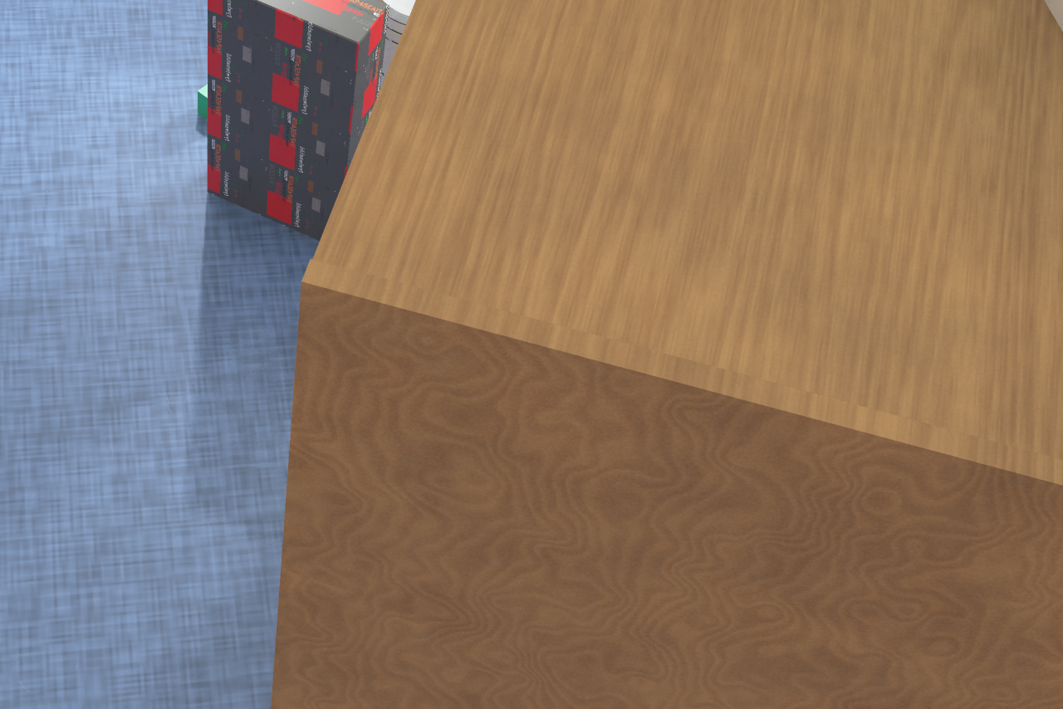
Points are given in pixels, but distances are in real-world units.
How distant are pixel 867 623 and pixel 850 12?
20.3 cm

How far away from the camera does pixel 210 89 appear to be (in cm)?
107.3

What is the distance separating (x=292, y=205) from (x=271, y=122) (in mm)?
69

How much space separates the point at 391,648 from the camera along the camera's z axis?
2.075 ft

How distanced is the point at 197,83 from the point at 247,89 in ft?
0.53

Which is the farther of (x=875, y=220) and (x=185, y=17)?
(x=185, y=17)

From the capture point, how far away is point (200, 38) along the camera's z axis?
1.23 meters

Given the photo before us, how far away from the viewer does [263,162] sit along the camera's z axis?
1.10 m

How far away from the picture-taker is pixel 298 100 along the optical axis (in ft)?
3.44

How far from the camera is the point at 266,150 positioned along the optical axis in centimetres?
109.4

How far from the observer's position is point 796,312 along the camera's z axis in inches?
19.71

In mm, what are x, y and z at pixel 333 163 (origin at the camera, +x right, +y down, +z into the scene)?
(-123, -118, 1076)

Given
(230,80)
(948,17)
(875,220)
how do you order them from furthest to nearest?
(230,80) → (948,17) → (875,220)

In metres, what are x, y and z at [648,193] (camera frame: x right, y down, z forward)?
(0.035, -0.048, 0.520)

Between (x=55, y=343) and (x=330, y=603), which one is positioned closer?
(x=330, y=603)

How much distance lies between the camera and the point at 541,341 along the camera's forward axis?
1.574 feet

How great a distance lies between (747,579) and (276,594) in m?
0.49

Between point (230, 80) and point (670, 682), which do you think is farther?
point (230, 80)

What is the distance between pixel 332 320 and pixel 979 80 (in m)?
0.23

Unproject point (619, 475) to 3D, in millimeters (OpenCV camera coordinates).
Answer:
(26, 36, 518)

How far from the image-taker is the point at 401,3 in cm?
112.5

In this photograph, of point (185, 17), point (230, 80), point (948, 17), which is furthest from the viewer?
point (185, 17)

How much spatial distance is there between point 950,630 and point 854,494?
7.4 centimetres
